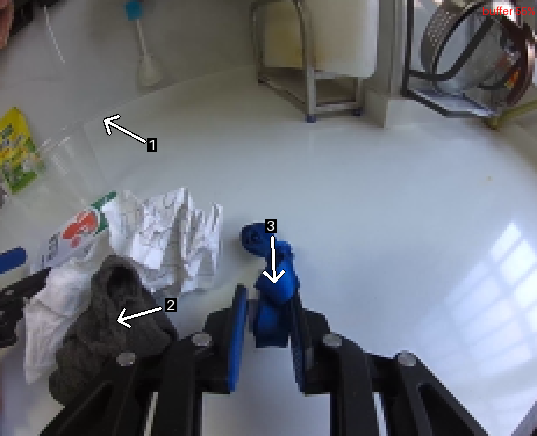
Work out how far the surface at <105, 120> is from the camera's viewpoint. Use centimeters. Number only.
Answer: 36.8
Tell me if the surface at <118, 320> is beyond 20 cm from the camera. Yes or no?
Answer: no
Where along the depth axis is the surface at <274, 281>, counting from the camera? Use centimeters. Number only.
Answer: 10.6
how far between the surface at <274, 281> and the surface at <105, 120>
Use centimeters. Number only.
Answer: 46.7
